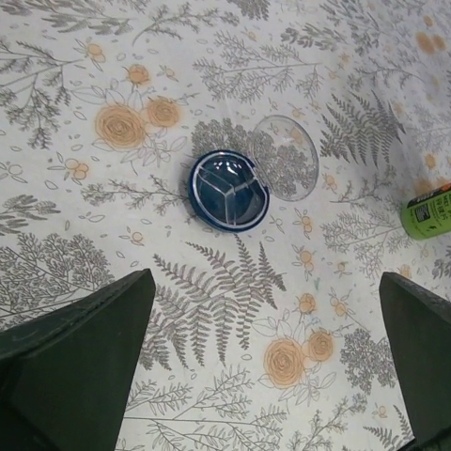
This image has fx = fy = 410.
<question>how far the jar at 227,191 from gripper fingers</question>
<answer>21.3 centimeters.</answer>
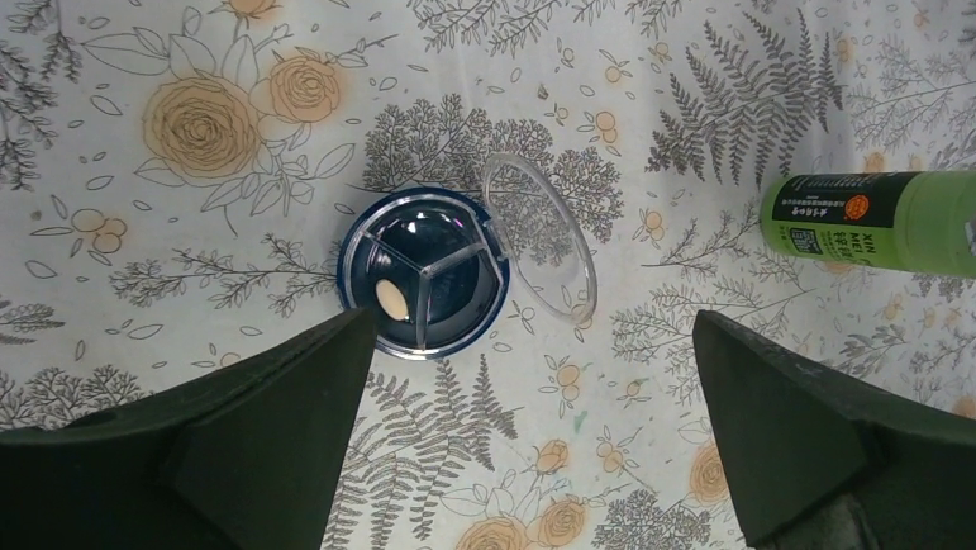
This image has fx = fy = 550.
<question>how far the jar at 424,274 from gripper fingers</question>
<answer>10.1 centimeters.</answer>
